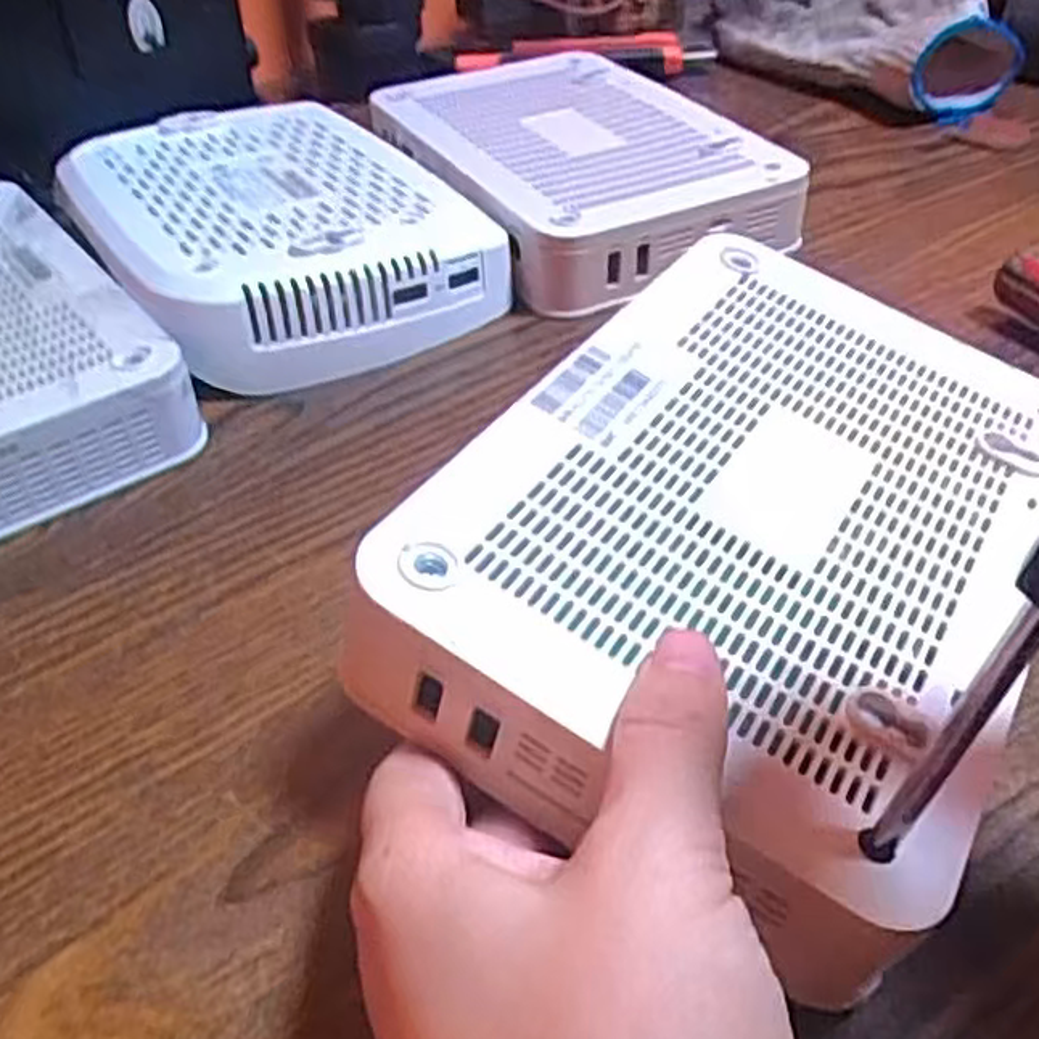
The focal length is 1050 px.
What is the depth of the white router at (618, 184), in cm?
45.7
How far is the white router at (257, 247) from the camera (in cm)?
40.8
